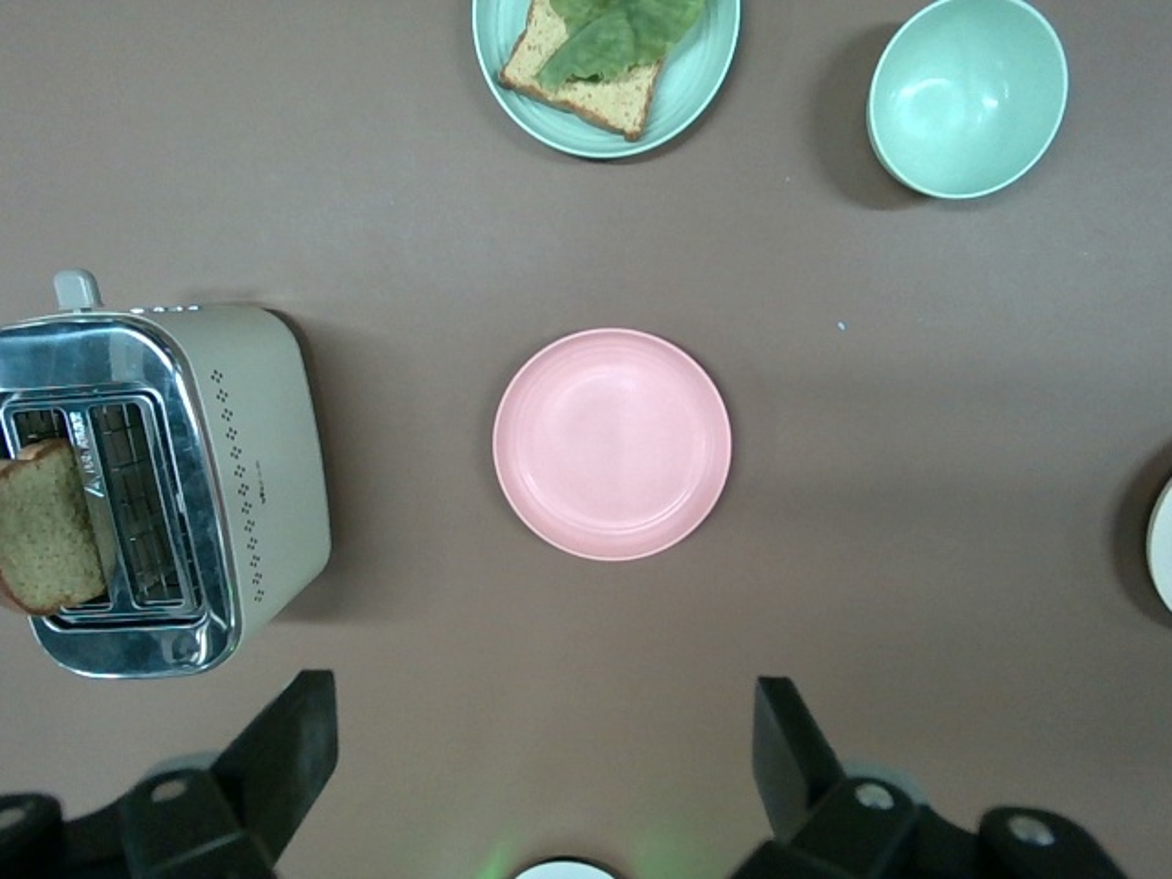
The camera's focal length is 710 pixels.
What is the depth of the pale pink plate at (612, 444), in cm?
60.0
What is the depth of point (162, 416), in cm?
44.6
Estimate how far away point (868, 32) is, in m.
0.536
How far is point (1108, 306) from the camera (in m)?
0.571
